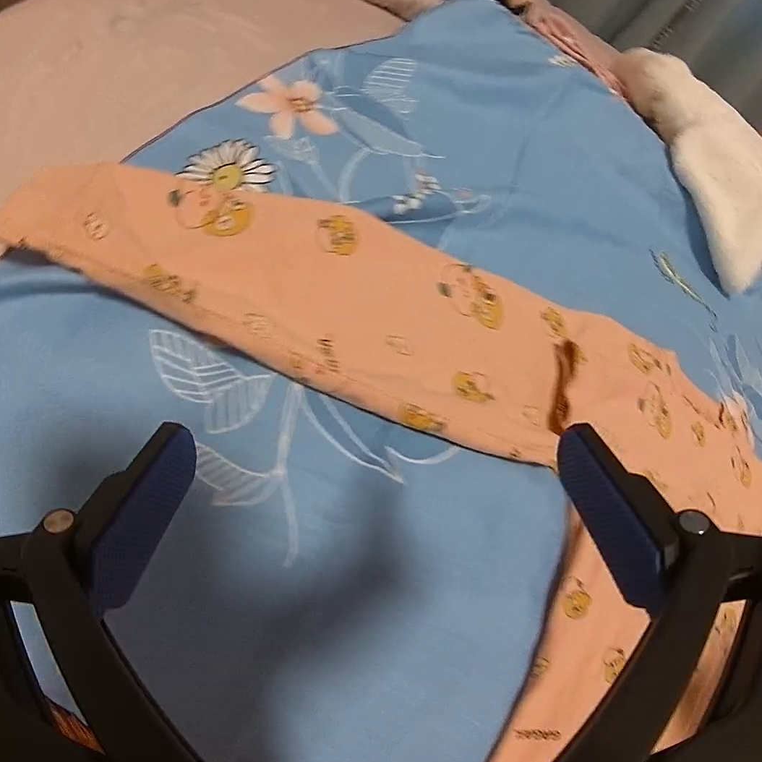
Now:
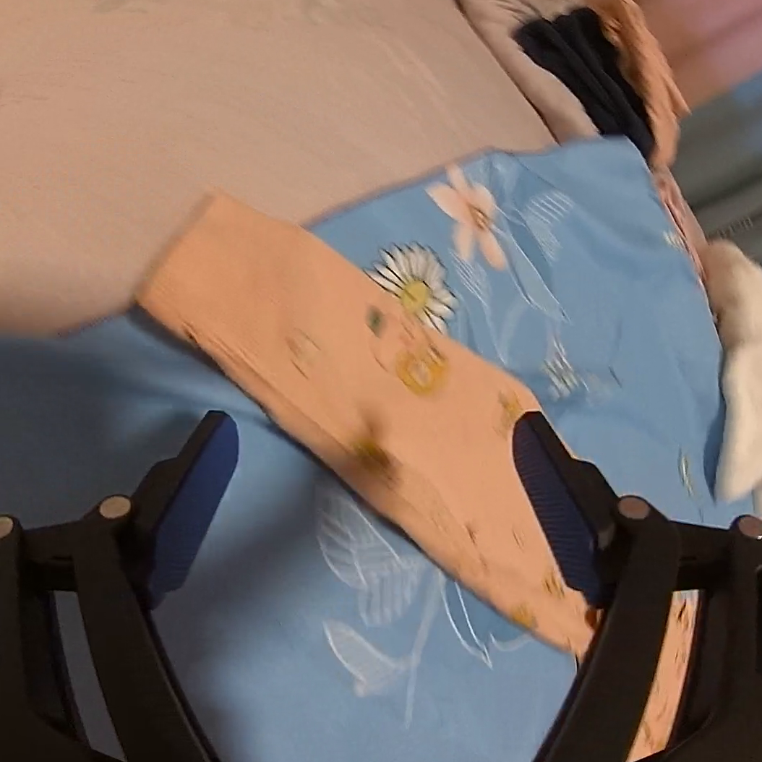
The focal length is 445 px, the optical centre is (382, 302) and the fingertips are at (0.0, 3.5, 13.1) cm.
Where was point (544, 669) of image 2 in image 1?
[486, 481]
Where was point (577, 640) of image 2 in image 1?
[527, 446]
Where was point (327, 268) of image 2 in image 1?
[130, 179]
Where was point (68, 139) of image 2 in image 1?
out of view
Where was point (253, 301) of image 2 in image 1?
[63, 212]
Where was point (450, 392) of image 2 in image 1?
[258, 229]
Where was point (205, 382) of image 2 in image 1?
[43, 271]
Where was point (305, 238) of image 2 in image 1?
[111, 168]
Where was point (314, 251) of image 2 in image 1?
[118, 173]
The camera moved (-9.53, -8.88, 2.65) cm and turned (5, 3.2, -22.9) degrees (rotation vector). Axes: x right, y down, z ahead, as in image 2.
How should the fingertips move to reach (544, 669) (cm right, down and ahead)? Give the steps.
Match in image 1: (486, 481)
Lens distortion: too large to triangulate
Depth: about 18.9 cm
Right of the camera: about 10.0 cm
Down from the camera: about 22.5 cm
From the fingertips = (right, down, depth) - fingertips = (10.0, 22.5, 18.9) - (0.0, 3.5, 13.1) = (10.0, 19.0, 5.8) cm
Between the fingers? no
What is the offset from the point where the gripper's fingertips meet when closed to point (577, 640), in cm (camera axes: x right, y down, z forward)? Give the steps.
Match in image 1: (527, 446)
Lens distortion: too large to triangulate
Depth: about 20.3 cm
Right of the camera: about 12.5 cm
Down from the camera: about 21.7 cm
From the fingertips = (right, down, depth) - fingertips = (12.5, 21.7, 20.3) - (0.0, 3.5, 13.1) = (12.5, 18.2, 7.2) cm
Between the fingers? no
